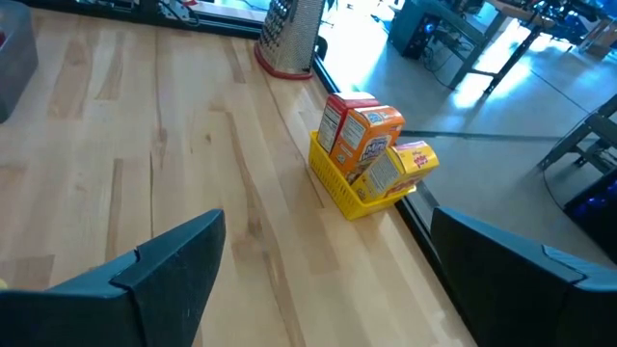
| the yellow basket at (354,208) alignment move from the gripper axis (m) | right: 0.056, down: 0.148 |
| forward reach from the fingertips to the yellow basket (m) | 0.296 |
